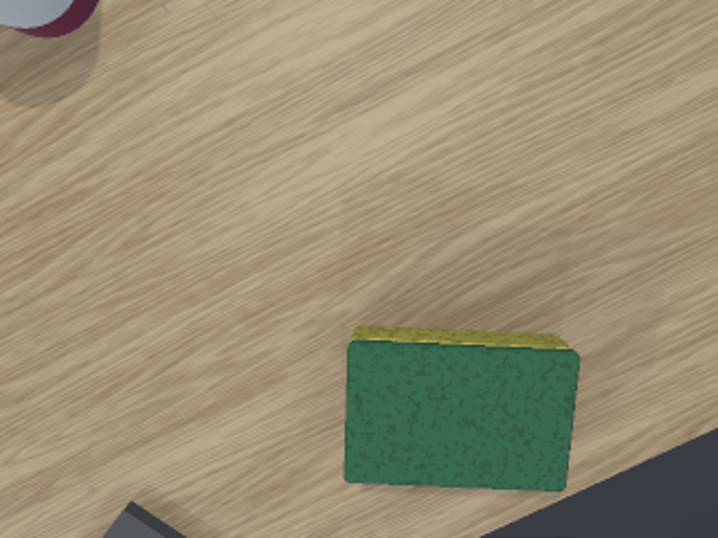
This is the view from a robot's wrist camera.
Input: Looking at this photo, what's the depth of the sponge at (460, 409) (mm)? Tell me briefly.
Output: Roughly 241 millimetres.
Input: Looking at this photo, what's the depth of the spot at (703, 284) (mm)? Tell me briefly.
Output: Roughly 264 millimetres.
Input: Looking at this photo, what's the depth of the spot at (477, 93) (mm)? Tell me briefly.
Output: Roughly 264 millimetres.
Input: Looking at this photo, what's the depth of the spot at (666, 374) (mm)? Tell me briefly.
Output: Roughly 269 millimetres.
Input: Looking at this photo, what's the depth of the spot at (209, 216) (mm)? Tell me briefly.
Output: Roughly 278 millimetres.
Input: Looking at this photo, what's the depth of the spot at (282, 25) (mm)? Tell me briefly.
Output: Roughly 268 millimetres.
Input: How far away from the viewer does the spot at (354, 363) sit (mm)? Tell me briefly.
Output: Around 242 millimetres.
